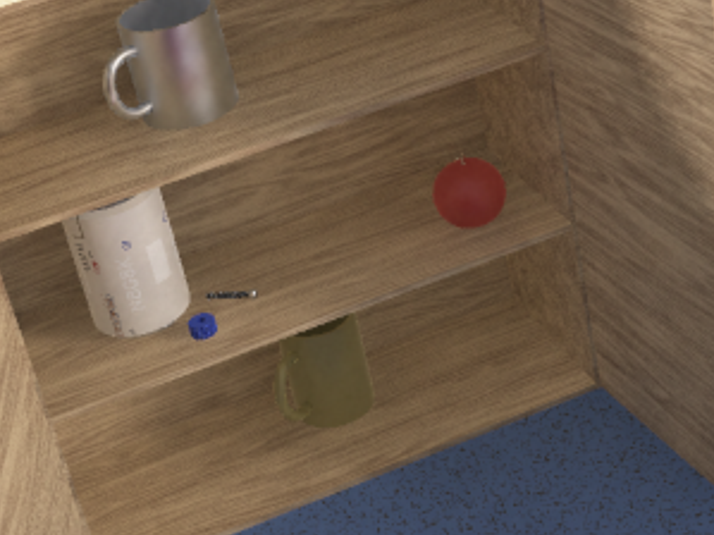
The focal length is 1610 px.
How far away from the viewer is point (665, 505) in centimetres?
131.3

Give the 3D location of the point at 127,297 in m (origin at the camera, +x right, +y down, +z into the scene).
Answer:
(-0.188, 0.024, 1.316)

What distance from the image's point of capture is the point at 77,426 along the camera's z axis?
148.0 centimetres

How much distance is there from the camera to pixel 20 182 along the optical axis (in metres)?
1.25

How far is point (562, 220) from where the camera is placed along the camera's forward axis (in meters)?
1.37

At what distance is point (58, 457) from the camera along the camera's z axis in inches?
50.45

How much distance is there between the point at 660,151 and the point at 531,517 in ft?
1.10

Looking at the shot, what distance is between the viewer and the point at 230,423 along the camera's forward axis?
1.50m

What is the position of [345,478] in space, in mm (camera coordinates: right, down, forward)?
(-11, 182, 1406)

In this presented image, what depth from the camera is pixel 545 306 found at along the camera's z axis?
59.41 inches

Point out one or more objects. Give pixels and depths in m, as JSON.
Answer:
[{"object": "jar", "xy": [130, 266], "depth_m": 1.302}]

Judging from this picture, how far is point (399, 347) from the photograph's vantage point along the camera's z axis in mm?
1557
